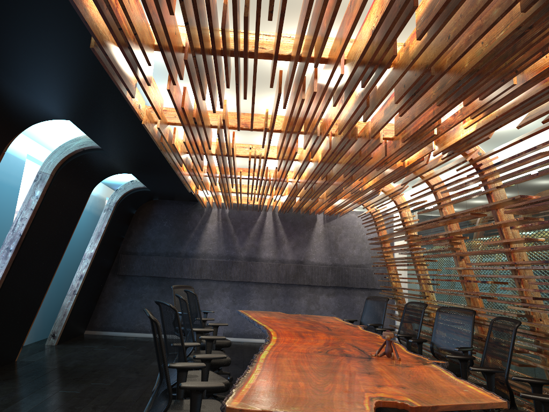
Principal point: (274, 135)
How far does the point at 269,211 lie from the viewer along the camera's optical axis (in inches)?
449

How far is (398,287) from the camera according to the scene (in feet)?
29.5

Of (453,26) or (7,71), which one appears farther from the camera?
(7,71)

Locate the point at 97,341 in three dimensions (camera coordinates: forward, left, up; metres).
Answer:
(9.45, 3.56, -4.15)

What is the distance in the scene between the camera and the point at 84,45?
3440mm

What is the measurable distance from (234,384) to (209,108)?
3.79 metres

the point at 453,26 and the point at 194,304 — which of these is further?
the point at 194,304

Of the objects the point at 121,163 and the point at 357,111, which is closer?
the point at 357,111

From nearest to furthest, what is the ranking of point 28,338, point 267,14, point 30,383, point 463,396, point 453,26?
point 453,26, point 463,396, point 267,14, point 30,383, point 28,338

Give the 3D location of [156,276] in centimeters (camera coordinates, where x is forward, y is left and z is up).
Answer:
(1080, 270, -324)

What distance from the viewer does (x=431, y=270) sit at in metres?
7.05

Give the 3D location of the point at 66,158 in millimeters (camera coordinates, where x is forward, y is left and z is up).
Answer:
(6565, 2901, -322)

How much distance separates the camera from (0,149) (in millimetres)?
5049

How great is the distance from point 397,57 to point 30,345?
8.75 meters

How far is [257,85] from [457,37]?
2861 millimetres

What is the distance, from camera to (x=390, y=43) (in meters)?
2.89

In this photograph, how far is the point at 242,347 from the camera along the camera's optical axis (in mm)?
9783

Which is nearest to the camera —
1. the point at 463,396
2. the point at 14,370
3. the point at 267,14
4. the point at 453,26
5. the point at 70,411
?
the point at 453,26

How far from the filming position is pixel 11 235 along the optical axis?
616 centimetres

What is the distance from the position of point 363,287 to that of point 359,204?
9.02 ft

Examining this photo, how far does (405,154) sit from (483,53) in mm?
2551

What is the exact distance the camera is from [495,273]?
23.8ft

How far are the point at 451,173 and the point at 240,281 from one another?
532 cm
